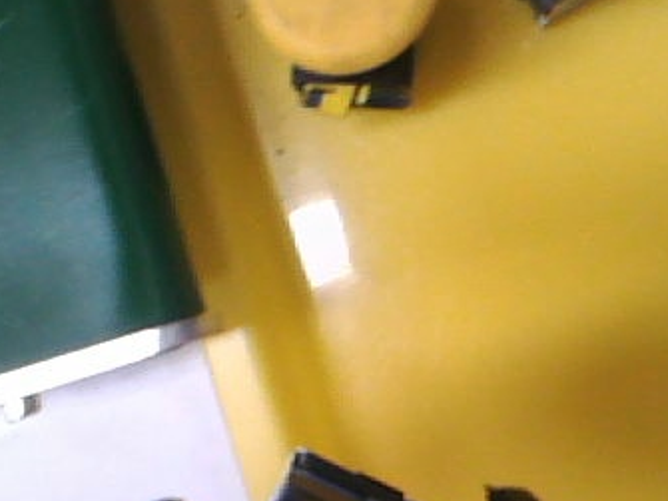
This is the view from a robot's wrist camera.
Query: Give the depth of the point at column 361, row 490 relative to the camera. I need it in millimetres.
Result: ~124 mm
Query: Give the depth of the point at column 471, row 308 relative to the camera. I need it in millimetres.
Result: ~267 mm
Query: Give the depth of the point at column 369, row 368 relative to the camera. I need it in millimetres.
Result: ~269 mm
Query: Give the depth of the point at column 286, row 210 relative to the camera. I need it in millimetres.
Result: ~270 mm
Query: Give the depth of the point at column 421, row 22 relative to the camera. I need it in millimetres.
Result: ~196 mm
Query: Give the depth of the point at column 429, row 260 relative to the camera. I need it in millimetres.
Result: ~268 mm
